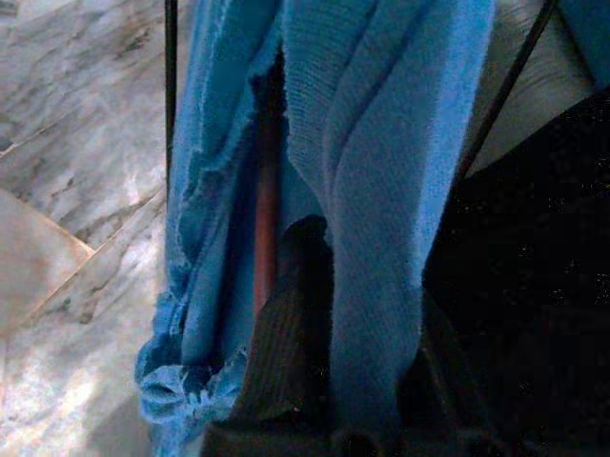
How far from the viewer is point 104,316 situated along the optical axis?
0.696 metres

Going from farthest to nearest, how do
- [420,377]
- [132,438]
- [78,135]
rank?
[78,135]
[132,438]
[420,377]

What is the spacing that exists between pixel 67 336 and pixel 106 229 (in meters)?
0.213

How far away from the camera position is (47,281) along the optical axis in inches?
27.62

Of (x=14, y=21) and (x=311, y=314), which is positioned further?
(x=14, y=21)

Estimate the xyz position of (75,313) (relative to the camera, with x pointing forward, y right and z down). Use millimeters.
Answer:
(686, -408, 158)

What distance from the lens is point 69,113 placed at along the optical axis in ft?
2.909

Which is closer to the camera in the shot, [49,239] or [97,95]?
[49,239]

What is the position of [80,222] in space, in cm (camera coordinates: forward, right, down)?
(77.0, -44.8, -0.6)

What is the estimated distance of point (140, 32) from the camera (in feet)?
3.506

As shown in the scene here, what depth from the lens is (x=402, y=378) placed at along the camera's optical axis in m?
0.058

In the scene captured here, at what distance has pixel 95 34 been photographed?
1.026 meters

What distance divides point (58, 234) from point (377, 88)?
84.9cm

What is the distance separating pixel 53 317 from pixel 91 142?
39.8 cm

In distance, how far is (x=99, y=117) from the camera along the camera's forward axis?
90.0 centimetres

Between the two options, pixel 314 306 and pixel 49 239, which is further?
pixel 49 239

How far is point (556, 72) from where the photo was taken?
2.261 ft

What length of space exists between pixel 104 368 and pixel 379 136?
0.741 m

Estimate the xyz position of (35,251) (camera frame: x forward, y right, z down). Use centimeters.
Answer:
(72.2, -50.4, 5.0)

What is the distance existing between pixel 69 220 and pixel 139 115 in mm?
311

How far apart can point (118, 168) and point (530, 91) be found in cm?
84.5

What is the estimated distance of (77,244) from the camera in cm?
74.8

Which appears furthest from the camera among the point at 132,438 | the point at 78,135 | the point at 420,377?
the point at 78,135
